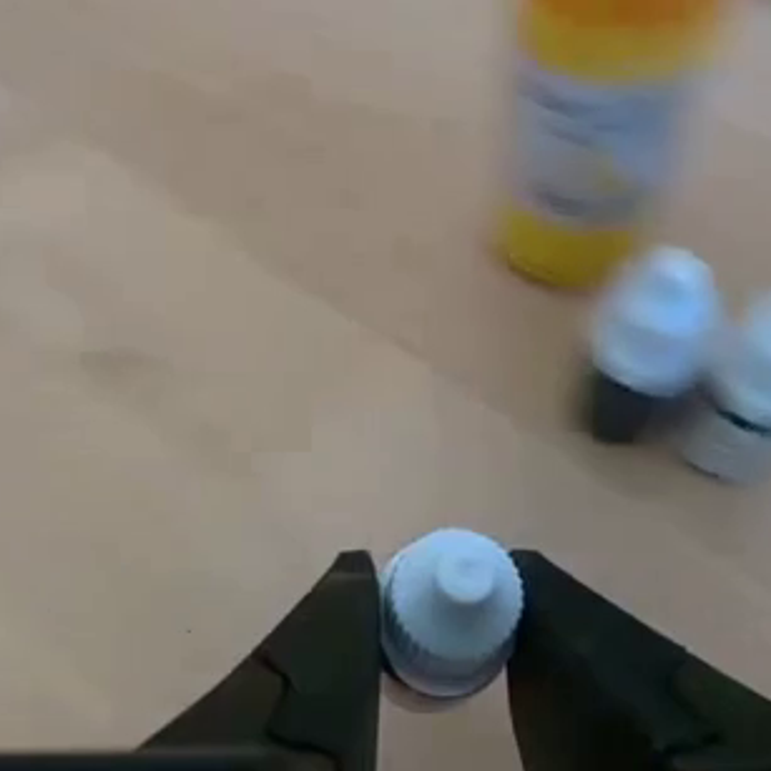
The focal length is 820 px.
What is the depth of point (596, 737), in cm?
6.9
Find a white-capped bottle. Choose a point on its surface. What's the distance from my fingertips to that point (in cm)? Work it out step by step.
Where the fingertips would meet: pixel (434, 584), depth: about 10.9 cm
White-capped bottle: pixel (445, 609), depth: about 8.4 cm
Ahead = object depth - fingertip depth = 8.4 - 10.9 = -2.5 cm
Right of the fingertips: about -0.1 cm
Down from the fingertips: about -0.2 cm
Total distance = sqrt(ahead^2 + right^2 + down^2) = sqrt((-2.5)^2 + (-0.1)^2 + (-0.2)^2) = 2.5 cm
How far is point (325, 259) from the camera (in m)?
0.189
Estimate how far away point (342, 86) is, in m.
0.210
